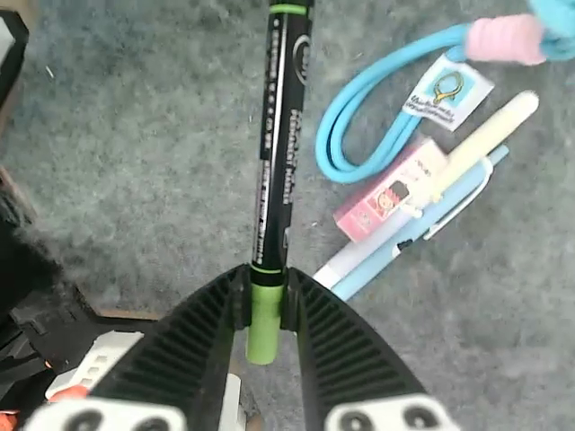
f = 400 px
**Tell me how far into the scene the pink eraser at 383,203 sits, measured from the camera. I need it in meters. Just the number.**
0.194

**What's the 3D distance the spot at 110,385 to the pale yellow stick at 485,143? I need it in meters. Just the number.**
0.187

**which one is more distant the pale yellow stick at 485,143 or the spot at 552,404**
spot at 552,404

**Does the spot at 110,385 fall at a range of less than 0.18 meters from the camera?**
yes

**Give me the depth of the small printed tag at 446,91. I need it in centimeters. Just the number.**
18.8

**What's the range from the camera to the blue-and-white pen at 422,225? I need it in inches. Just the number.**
8.2

